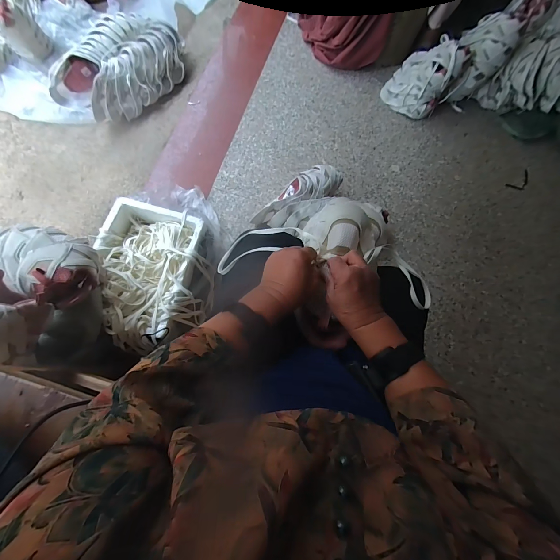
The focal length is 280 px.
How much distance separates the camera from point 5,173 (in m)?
1.042

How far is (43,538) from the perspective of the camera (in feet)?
0.479

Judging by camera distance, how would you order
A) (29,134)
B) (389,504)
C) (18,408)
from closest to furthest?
1. (389,504)
2. (18,408)
3. (29,134)

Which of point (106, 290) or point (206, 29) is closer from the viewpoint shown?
point (106, 290)

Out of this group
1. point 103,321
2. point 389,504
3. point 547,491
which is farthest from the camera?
point 547,491

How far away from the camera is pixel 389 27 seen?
112.5 cm

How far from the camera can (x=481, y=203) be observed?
43.48 inches

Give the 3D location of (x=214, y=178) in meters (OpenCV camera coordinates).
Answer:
(-0.240, -0.375, 1.019)

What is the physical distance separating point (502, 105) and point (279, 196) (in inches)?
43.01

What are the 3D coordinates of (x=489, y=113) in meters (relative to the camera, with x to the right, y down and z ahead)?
(0.955, -0.759, 1.263)

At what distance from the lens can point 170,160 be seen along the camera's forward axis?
1012mm

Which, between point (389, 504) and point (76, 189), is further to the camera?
point (76, 189)

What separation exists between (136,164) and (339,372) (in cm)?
104.7

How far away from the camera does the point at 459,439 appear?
27.0 centimetres

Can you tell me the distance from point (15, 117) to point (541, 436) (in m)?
2.286

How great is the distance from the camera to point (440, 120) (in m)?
1.217

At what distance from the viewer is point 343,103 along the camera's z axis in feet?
3.874

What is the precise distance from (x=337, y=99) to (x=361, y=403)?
4.112 ft

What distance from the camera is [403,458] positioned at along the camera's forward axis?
8.88 inches

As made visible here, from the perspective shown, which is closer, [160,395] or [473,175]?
[160,395]

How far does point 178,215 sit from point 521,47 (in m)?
1.431

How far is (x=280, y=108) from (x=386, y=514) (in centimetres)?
128.8

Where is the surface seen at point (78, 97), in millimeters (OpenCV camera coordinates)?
(-826, -746, 1132)
